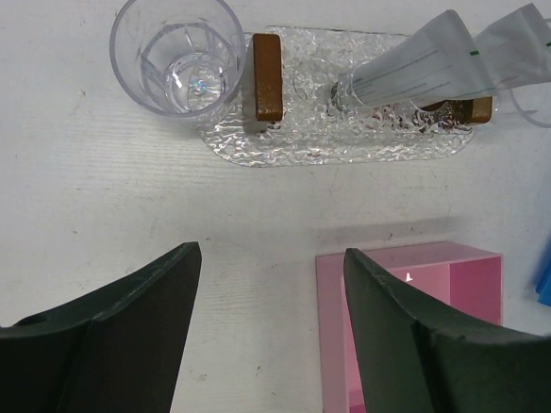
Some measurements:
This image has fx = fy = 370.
Along the camera's viewing axis, the square pink box at <428, 281> is 37.7 cm out.
Depth comparison of the brown block at <266, 75> and the surface at <24, 100>: the farther is the surface at <24, 100>.
The distance from the camera to the surface at <452, 206> exceeds that to the surface at <43, 322> by 30.8 cm.
The surface at <378, 126> lies at roughly 28.6 cm from the camera.
Along the camera's viewing axis, the surface at <231, 320> is 34.5 cm out.
